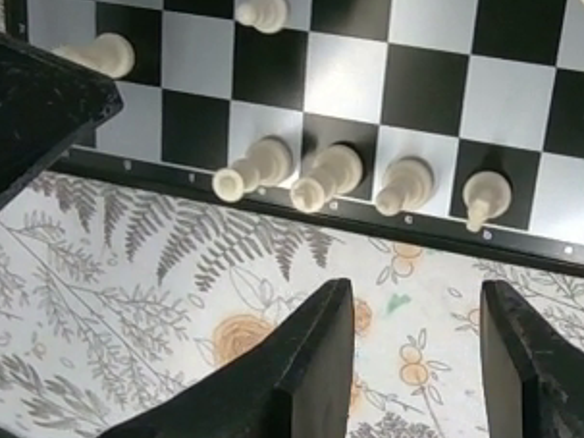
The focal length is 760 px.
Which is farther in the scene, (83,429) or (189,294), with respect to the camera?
(83,429)

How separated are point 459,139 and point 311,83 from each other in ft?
0.20

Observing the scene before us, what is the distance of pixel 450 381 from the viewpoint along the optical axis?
332 mm

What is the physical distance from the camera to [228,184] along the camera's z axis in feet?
0.93

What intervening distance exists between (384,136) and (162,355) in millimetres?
171

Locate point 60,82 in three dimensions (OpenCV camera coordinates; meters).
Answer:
(-0.072, -0.043, 0.252)

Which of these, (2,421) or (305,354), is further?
(2,421)

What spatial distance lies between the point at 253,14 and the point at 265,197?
7.9 centimetres

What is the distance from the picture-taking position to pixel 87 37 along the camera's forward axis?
0.33 metres

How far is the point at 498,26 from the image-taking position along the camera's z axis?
263mm

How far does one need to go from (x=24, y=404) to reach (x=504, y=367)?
38.3 cm

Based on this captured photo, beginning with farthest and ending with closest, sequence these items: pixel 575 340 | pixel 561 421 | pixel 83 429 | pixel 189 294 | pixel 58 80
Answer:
pixel 83 429 → pixel 189 294 → pixel 575 340 → pixel 58 80 → pixel 561 421

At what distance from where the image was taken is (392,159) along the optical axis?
29.5 cm

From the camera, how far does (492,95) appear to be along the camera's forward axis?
27.1cm

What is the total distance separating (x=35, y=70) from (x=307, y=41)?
9.9 centimetres

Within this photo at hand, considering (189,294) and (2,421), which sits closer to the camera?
(189,294)

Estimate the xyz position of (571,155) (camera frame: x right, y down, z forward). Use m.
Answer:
(0.103, -0.023, 0.266)

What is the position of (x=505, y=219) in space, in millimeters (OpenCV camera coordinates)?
(82, 0, 283)

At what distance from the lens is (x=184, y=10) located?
1.019 ft

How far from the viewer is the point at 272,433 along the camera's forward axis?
0.264 feet

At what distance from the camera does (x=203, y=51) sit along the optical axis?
1.026 ft

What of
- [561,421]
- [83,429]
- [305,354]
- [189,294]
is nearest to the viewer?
[561,421]

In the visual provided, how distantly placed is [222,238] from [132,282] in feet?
0.19
